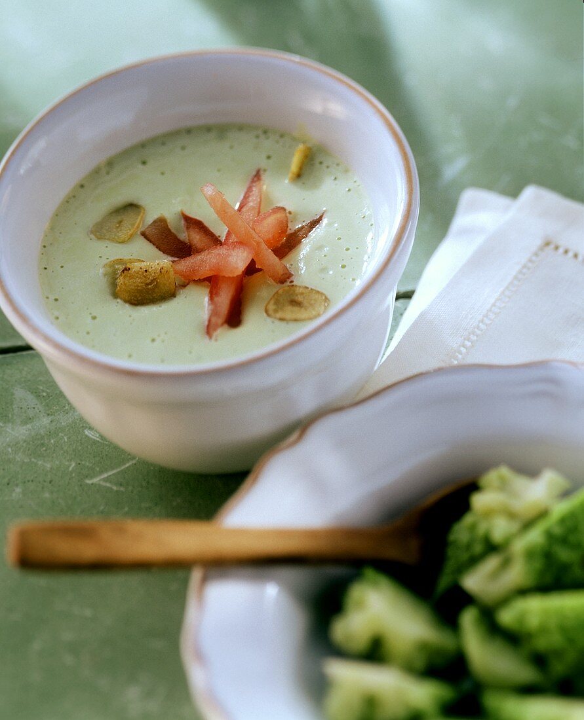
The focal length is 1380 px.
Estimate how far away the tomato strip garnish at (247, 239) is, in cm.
44.1
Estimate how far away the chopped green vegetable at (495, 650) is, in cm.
36.1
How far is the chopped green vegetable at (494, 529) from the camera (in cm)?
38.1
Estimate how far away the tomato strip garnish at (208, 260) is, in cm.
43.8
